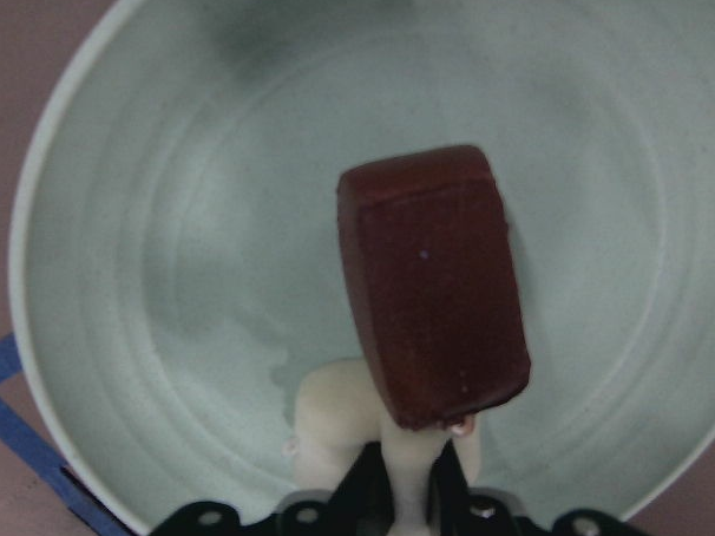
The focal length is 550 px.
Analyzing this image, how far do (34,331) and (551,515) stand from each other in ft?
0.542

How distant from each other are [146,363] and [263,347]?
32mm

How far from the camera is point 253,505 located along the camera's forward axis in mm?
169

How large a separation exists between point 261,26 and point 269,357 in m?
0.088

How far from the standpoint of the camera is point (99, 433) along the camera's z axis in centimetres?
14.1

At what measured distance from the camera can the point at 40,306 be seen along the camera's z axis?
0.405ft

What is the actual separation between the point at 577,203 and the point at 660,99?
33mm

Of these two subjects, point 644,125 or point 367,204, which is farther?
point 644,125

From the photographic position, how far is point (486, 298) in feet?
0.355

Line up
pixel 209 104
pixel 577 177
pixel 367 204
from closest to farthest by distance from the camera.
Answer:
pixel 367 204 → pixel 209 104 → pixel 577 177

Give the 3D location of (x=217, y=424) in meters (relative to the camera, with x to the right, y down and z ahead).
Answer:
(-0.042, 0.047, 0.163)

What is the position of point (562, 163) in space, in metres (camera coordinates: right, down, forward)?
(0.056, -0.029, 0.150)

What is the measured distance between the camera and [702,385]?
0.167 m

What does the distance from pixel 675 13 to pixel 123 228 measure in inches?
5.48

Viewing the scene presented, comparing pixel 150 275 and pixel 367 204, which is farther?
pixel 150 275

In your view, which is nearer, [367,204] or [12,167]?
[367,204]

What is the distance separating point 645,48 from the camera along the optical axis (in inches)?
5.23

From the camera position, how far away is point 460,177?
0.102m

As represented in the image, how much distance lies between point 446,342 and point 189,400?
0.086 metres

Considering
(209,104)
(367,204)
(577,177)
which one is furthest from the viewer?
(577,177)

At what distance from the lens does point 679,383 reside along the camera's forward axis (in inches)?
6.72

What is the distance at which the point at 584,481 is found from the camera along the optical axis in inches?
7.17

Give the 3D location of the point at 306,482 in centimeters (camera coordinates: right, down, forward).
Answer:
(-1.6, 6.5, 16.5)
